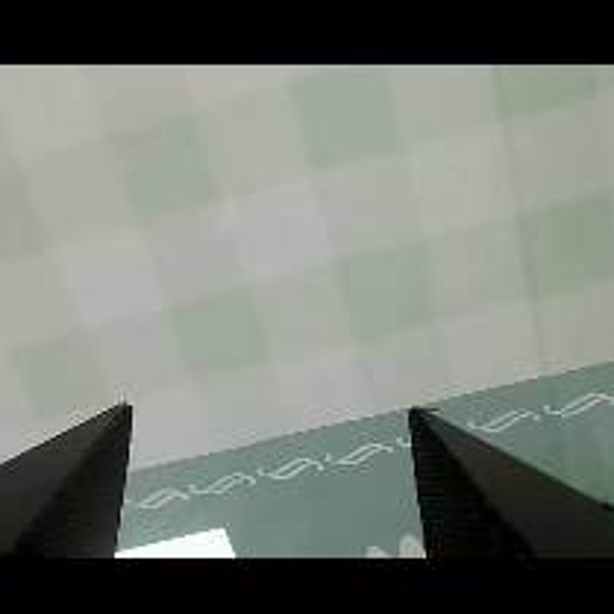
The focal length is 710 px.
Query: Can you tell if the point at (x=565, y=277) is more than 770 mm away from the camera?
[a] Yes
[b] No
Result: b
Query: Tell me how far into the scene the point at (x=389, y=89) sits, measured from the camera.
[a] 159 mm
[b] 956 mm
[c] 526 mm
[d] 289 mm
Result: d
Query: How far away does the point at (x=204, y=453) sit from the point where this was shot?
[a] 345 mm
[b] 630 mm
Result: a
